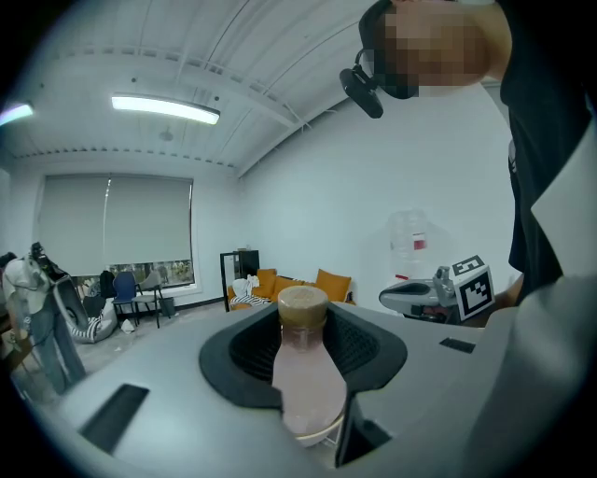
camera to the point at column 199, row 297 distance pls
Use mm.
2433 millimetres
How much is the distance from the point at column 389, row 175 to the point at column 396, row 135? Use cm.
41.5 centimetres
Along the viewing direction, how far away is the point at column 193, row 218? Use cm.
251.4 centimetres
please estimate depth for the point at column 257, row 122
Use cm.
177.3 centimetres
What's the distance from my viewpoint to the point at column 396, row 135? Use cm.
101.8 centimetres
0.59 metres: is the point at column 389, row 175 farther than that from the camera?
yes
